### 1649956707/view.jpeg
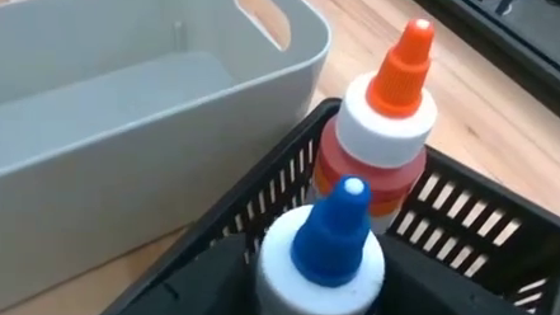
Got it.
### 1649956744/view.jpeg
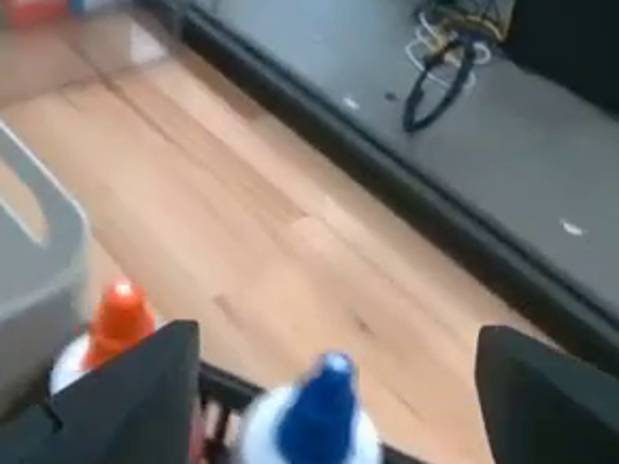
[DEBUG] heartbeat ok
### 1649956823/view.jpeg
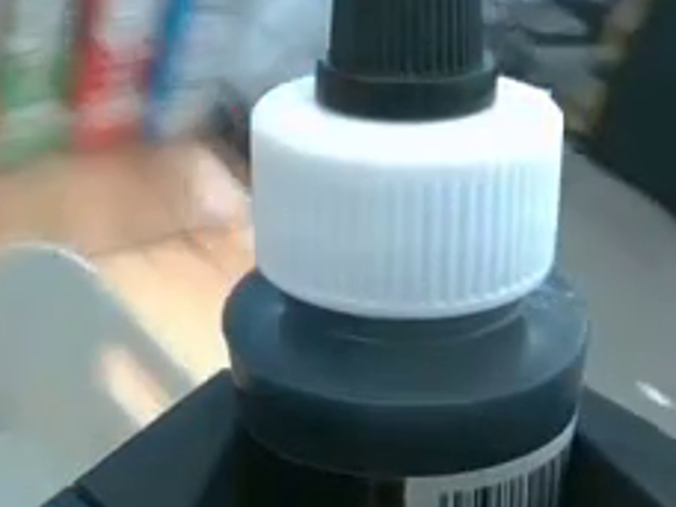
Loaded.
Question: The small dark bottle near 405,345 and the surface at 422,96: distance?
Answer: 2.1 cm

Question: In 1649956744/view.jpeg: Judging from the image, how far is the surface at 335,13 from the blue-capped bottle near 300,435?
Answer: 245.3 cm

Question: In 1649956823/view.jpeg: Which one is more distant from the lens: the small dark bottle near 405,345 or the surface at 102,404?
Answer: the surface at 102,404

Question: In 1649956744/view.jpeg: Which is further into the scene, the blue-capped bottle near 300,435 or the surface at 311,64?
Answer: the surface at 311,64

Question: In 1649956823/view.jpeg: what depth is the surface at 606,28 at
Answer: 261.7 cm

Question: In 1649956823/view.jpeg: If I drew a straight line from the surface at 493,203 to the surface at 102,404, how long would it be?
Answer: 25.1 cm

